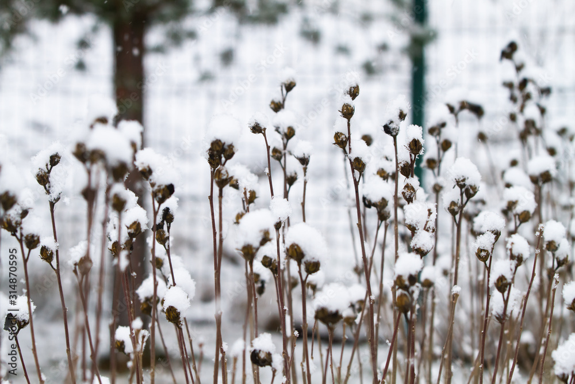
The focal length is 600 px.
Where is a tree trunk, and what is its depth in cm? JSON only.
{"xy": [130, 109], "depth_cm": 323.0}
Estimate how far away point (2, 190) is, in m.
1.39
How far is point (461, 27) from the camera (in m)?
3.77
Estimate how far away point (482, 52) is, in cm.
376.1
